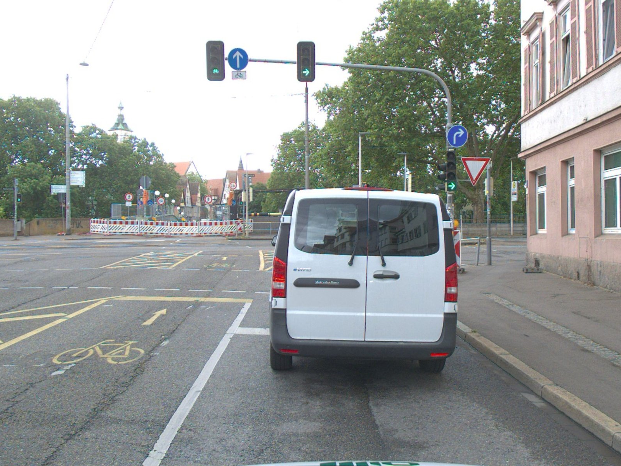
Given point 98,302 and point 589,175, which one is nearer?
point 98,302

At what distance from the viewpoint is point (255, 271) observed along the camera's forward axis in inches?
703

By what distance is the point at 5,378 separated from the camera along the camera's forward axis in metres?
6.17

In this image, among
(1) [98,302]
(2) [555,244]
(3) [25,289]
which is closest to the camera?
(1) [98,302]

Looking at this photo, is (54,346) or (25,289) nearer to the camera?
(54,346)

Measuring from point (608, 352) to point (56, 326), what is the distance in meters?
7.43

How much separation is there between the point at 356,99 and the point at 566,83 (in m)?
27.4

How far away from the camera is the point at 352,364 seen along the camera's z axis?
5.75 m

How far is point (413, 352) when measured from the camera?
18.8 ft

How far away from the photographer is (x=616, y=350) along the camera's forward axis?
24.8ft

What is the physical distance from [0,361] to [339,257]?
395 centimetres

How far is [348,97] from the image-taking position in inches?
1735

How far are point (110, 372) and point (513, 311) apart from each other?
22.2ft

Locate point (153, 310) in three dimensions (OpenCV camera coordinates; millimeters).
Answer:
(-2623, 1239, 10622)

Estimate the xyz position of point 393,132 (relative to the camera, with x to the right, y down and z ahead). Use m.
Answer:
(5.48, -6.35, 41.14)

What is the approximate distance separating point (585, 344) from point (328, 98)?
39530mm

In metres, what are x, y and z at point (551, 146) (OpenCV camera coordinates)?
(6.54, -2.23, 16.76)

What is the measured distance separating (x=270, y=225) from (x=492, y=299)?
36.9 m

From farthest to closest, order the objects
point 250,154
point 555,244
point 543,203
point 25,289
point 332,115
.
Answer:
point 332,115 → point 250,154 → point 543,203 → point 555,244 → point 25,289

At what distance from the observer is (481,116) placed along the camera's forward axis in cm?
4263

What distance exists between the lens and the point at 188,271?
17581mm

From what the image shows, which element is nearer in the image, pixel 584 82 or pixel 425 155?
pixel 584 82

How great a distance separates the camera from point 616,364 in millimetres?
6753
